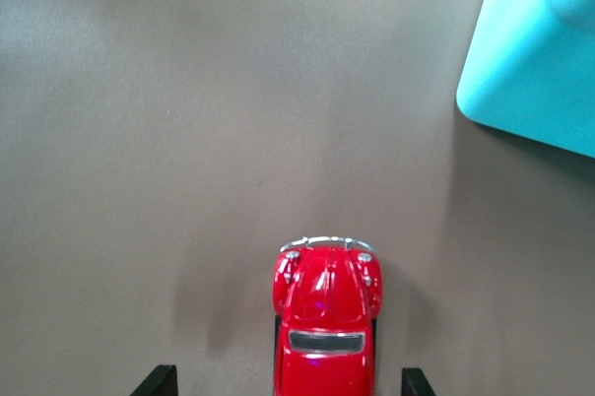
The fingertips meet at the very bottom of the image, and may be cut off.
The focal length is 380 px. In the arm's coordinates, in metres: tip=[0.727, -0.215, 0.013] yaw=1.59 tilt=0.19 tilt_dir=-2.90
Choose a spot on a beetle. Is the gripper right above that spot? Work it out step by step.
Beetle: pixel (325, 361)
Going straight down, the gripper lands at: (292, 376)
Gap right in the image ≈ 0.014 m
Gap up in the image ≈ 0.011 m
Image right, in the arm's axes = (cos(yaw), sin(yaw)) = (cos(1.59), sin(1.59)) = (-0.019, 1.000)
Image up, in the arm's axes = (-sin(yaw), cos(yaw)) = (-1.000, -0.019)
Move = gap right × image right + gap up × image up = 0.014 × (-0.019, 1.000) + 0.011 × (-1.000, -0.019) = (-0.011, 0.014) m
New position = tip + move = (0.727, -0.215) + (-0.011, 0.014) = (0.716, -0.201) m
Length of the move = √((-0.011)² + 0.014²) = 0.018 m
Lined up (within 0.02 m)? 0.018 < 0.02, so yes
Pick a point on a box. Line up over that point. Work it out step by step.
Box: pixel (556, 74)
Going straight down, the gripper lands at: (292, 376)
Gap right in the image ≈ 0.089 m
Gap up in the image ≈ 0.108 m
Image right, in the arm's axes = (cos(yaw), sin(yaw)) = (cos(1.59), sin(1.59)) = (-0.019, 1.000)
Image up, in the arm's axes = (-sin(yaw), cos(yaw)) = (-1.000, -0.019)
Move = gap right × image right + gap up × image up = 0.089 × (-0.019, 1.000) + 0.108 × (-1.000, -0.019) = (-0.110, 0.087) m
New position = tip + move = (0.727, -0.215) + (-0.110, 0.087) = (0.617, -0.128) m
Length of the move = √((-0.110)² + 0.087²) = 0.140 m
Lined up to begin with (within 0.02 m)? 0.140 ≥ 0.02, so no
